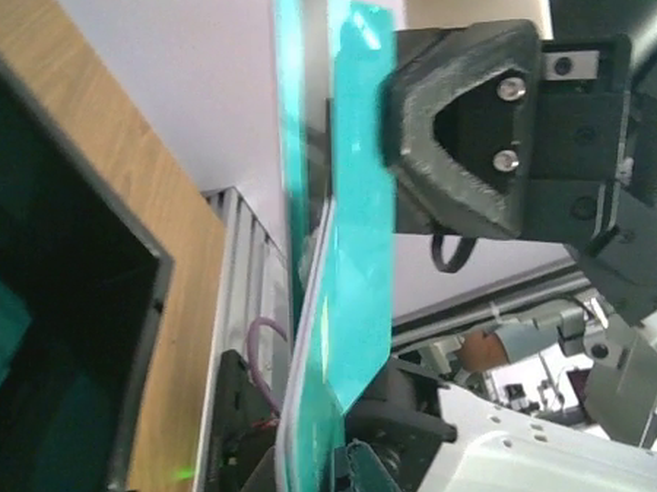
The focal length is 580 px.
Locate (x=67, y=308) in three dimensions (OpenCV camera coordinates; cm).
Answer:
(-12.3, 3.0, 26.5)

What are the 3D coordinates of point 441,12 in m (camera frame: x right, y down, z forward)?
(0.038, -0.080, 0.200)

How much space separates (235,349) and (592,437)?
0.907 feet

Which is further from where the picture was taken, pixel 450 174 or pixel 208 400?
pixel 208 400

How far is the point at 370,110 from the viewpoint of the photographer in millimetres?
120

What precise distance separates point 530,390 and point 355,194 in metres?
4.062

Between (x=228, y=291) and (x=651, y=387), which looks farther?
(x=651, y=387)

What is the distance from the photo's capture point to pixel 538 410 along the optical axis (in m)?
3.669

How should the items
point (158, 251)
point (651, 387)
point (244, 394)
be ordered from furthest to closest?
point (651, 387) > point (244, 394) > point (158, 251)

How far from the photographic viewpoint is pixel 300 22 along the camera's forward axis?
0.309 ft

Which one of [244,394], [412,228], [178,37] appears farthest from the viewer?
[178,37]

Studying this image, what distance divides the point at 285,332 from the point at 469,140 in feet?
1.427

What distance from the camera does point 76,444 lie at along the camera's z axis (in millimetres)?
199

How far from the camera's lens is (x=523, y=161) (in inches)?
7.07

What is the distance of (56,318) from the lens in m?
0.263

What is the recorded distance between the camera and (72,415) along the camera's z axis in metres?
0.210

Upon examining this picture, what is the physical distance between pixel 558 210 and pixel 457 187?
51 mm

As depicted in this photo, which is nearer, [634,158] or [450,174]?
[450,174]

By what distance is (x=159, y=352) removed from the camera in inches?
14.76

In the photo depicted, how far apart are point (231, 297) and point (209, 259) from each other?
0.130ft

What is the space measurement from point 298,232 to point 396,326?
674mm

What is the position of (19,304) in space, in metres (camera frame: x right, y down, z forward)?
(-0.145, 0.027, 0.263)

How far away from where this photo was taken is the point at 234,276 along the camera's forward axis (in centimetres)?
53.2
